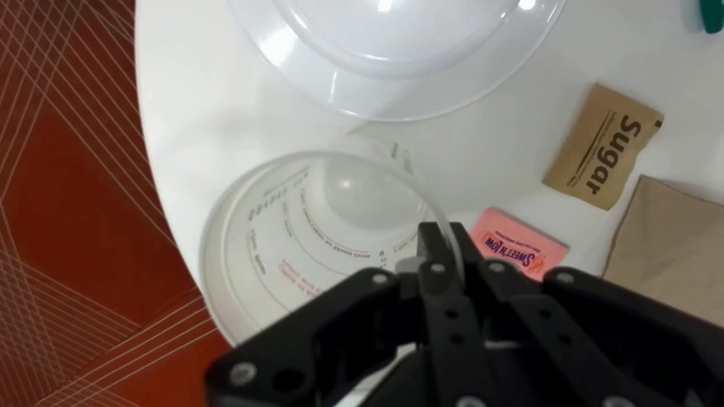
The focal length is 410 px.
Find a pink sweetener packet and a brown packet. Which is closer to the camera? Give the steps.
Pink sweetener packet: at (511, 242), depth ≈ 26.2 cm
Brown packet: at (617, 126), depth ≈ 23.7 cm
Depths: 23.7 < 26.2
Closer to the camera: brown packet
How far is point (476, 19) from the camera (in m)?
0.219
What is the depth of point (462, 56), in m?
0.225
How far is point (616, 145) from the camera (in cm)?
24.0
